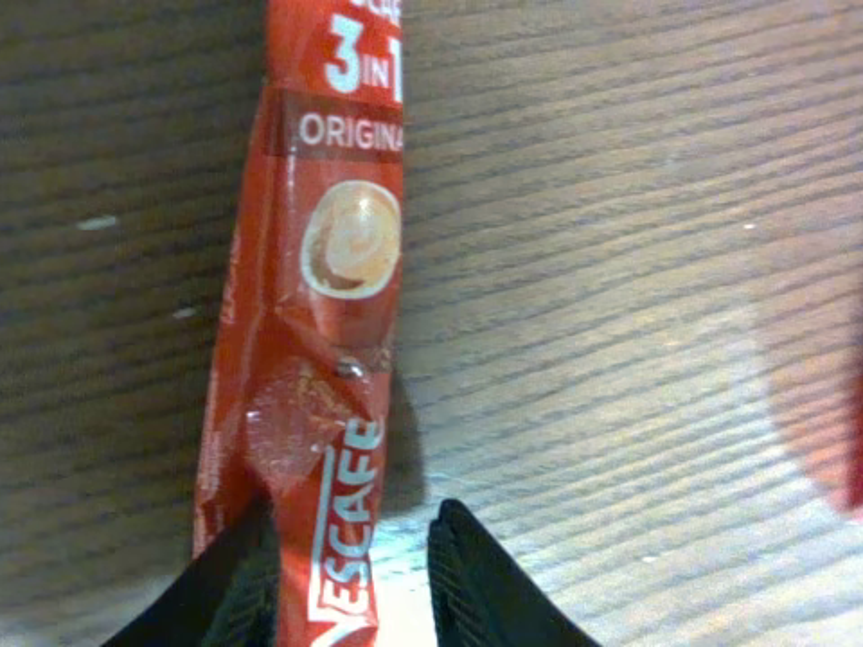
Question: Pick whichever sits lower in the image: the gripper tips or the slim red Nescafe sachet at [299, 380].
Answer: the gripper tips

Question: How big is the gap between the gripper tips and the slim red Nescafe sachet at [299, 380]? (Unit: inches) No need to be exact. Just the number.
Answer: 1

